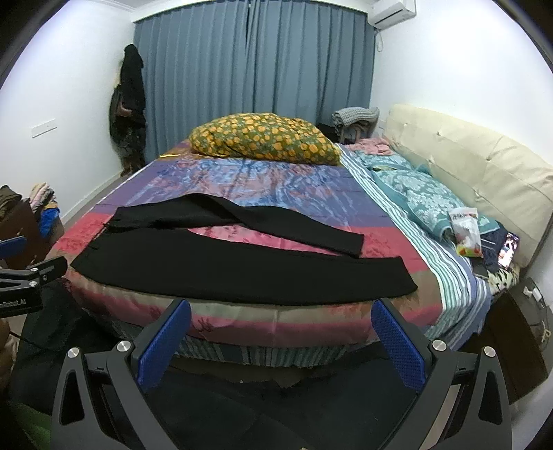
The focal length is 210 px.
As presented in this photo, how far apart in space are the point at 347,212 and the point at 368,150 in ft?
3.29

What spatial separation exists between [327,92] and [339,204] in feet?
7.00

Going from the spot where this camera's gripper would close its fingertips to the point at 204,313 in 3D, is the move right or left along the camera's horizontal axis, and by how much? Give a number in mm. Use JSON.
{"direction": "left", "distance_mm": 144}

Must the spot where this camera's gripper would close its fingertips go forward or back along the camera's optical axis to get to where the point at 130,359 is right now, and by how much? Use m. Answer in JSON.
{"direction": "back", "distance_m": 0.068}

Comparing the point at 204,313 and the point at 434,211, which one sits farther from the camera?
the point at 434,211

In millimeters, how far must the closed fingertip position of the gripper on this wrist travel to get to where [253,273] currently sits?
319

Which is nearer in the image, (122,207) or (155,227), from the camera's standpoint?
(155,227)

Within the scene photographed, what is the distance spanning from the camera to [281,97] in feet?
6.77

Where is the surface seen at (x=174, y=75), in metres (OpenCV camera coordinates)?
(-1.251, -1.929, 1.745)

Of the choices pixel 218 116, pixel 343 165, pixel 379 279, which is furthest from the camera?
pixel 218 116

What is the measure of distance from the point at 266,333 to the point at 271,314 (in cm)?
3.8

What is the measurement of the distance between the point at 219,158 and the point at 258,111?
144.4 centimetres

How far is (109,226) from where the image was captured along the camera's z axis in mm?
535

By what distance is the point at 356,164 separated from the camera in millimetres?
1300

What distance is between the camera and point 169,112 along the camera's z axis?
6.711 ft

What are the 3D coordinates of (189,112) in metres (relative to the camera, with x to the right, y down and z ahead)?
(-1.085, -1.521, 2.100)

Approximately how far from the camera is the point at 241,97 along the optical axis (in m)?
2.06

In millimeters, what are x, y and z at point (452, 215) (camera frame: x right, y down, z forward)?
(636, -79, 585)

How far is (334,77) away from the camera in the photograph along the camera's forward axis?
198.9cm

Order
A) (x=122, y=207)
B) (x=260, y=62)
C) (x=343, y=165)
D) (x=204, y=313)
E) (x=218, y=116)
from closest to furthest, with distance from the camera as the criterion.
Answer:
(x=204, y=313) < (x=122, y=207) < (x=343, y=165) < (x=260, y=62) < (x=218, y=116)

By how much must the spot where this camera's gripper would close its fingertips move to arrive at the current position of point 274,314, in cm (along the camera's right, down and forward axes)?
(-0.9, 11.0, 25.5)

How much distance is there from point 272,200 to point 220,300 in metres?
0.49

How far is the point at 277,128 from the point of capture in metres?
1.14

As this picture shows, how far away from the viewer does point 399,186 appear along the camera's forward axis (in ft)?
2.82

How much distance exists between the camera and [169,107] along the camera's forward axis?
200.2cm

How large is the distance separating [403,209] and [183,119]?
2.56 m
